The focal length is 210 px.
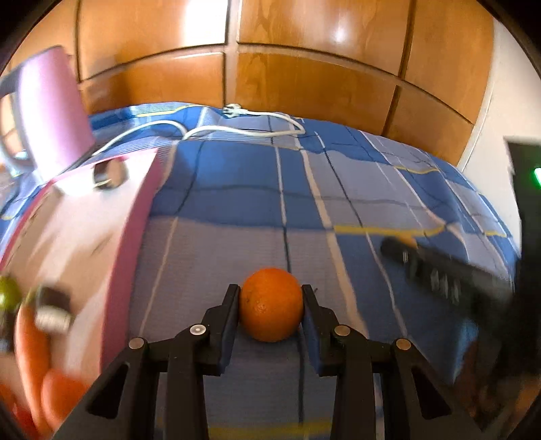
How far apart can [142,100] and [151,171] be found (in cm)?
32.1

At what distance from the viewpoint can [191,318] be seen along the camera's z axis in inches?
4.40

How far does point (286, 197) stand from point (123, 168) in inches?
7.39

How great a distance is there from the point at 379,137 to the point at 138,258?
494 mm

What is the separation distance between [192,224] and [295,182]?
117mm

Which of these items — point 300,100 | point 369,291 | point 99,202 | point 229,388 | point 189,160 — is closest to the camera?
point 229,388

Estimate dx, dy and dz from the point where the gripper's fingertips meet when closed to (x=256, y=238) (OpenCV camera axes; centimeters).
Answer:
(-0.9, -3.3, 3.3)

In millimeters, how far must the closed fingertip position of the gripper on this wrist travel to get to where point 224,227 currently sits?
66

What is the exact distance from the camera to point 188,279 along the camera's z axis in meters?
0.130

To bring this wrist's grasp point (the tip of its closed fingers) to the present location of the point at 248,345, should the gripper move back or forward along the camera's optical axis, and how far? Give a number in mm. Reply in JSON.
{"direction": "back", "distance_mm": 25}

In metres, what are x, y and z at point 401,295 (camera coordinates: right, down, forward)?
(0.105, 0.047, 0.135)

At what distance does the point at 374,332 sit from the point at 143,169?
264mm

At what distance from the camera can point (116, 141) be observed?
269 millimetres

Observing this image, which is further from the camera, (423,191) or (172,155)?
(423,191)

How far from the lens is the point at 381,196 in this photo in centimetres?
22.7

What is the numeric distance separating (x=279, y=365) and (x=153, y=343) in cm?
6.7

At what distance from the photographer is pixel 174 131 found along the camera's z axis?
0.304 meters

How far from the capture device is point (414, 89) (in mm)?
314

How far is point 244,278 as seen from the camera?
137mm

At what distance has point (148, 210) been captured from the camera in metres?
0.164

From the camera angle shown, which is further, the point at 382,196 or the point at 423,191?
the point at 423,191

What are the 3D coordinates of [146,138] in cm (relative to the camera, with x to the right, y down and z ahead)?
(-17.9, -14.3, 24.1)

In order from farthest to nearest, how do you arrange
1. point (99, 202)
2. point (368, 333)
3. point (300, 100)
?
1. point (300, 100)
2. point (99, 202)
3. point (368, 333)

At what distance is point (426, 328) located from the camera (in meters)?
0.113

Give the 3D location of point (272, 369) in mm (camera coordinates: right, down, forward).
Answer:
(2, 73, 97)

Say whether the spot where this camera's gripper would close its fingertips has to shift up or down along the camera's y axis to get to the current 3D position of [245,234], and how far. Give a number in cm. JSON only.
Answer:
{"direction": "up", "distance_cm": 3.6}

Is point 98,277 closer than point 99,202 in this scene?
Yes
